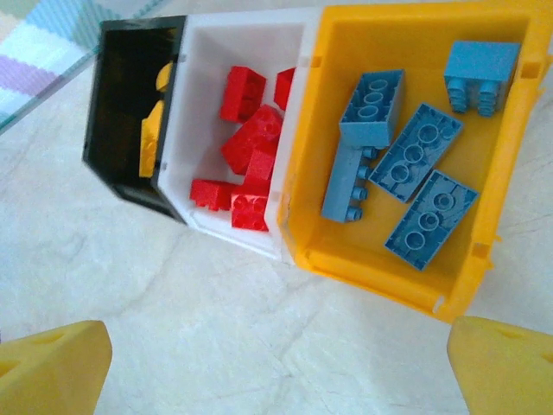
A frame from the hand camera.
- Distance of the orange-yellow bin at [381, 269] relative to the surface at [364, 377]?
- Approx. 0.109 meters.
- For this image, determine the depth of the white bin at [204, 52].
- Approx. 0.281 meters.
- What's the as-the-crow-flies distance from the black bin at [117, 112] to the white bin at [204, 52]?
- Approx. 0.137 meters.
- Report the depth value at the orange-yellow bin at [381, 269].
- Approx. 0.230 meters.
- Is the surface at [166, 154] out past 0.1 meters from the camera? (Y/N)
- Y.
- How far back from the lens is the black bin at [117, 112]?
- Approx. 0.360 meters.
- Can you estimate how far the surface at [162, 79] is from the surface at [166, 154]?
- Approx. 0.111 meters.
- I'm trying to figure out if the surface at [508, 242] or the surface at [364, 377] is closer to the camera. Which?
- The surface at [508, 242].
